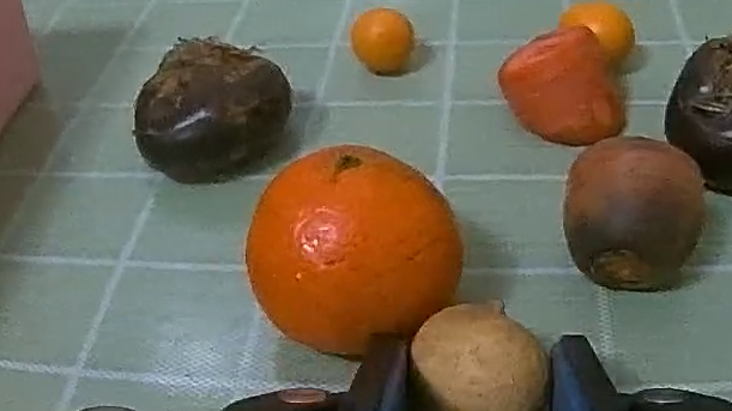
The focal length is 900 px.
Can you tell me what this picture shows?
It shows several round fruits or vegetables in orange, red, brown and tan spread over a green surface, with a dark gripper at the bottom edge.
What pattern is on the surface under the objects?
A grid of pale lines
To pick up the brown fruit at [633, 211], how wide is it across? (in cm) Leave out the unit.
3
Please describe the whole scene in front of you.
A green surface with pale lines holds a scattering of produce, including a large orange fruit near the middle, two small orange ones at the back, a reddish piece and several dark brown round items. At the bottom, a small tan round item sits between the dark jaws of your gripper. Part of a pink object shows at the left edge.
